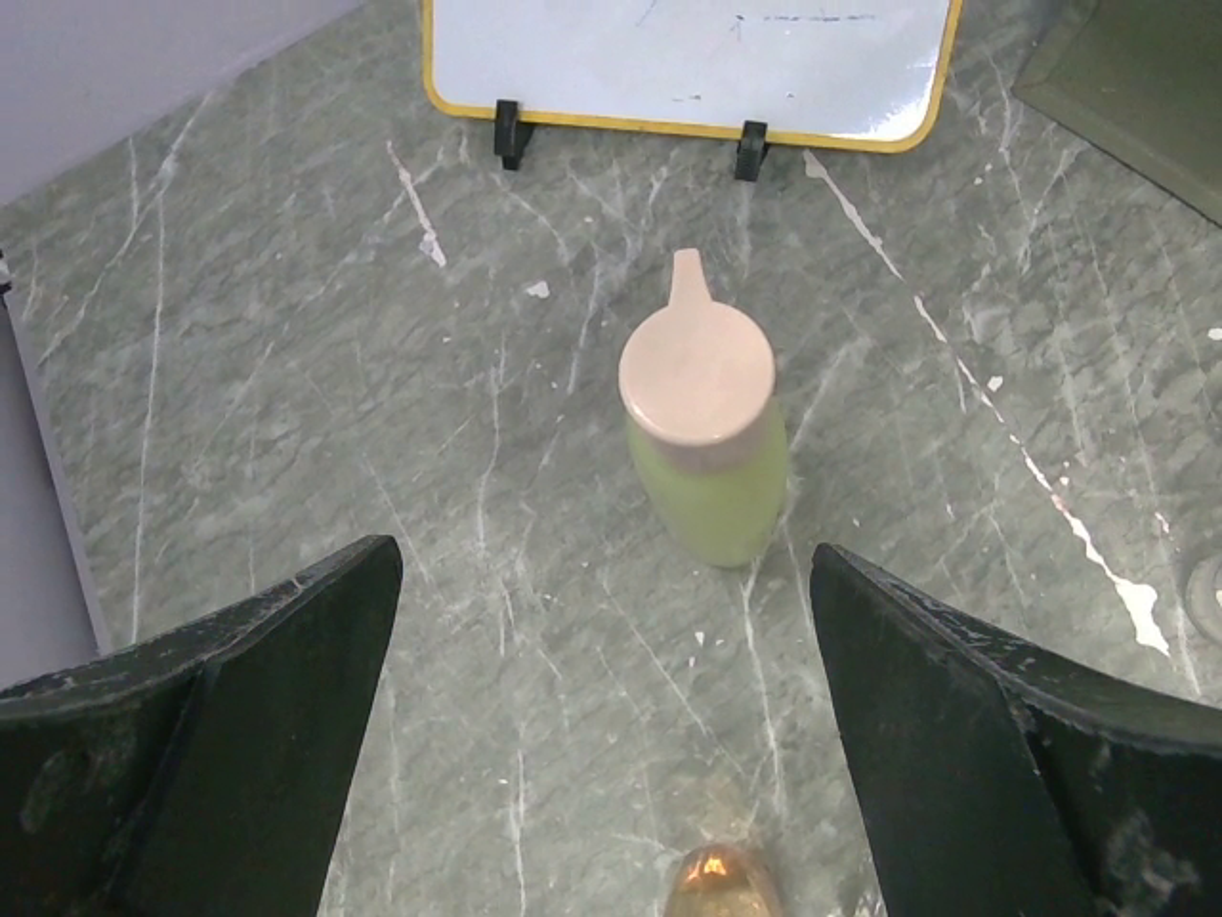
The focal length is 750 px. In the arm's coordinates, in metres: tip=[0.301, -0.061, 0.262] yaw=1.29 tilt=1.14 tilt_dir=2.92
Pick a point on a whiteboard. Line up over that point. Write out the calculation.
Whiteboard: at (846, 75)
Where the gripper would land: (689, 626)
Error right in the picture ≈ 0.097 m
Error up in the picture ≈ 0.289 m
Picture right, in the arm's axes = (cos(yaw), sin(yaw)) = (cos(1.29), sin(1.29)) = (0.277, 0.961)
Picture up, in the arm's axes = (-sin(yaw), cos(yaw)) = (-0.961, 0.277)
Move = error right × picture right + error up × picture up = 0.097 × (0.277, 0.961) + 0.289 × (-0.961, 0.277) = (-0.251, 0.173) m
New position = tip + move = (0.301, -0.061) + (-0.251, 0.173) = (0.050, 0.112) m
Distance to move = √((-0.251)² + 0.173²) = 0.305 m
Lined up before the move (within 0.02 m)? 0.305 ≥ 0.02, so no
